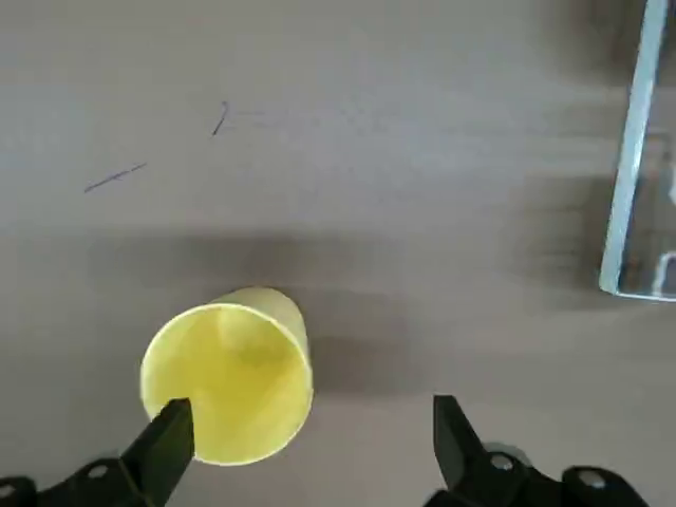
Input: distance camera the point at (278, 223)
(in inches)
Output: 9.9 inches
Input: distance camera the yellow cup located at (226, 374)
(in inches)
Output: 9.4 inches
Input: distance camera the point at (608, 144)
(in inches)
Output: 9.6 inches
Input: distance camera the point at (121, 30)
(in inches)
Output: 9.3 inches
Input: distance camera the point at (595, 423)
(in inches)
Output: 10.7 inches
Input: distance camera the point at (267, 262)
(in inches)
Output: 10.1 inches
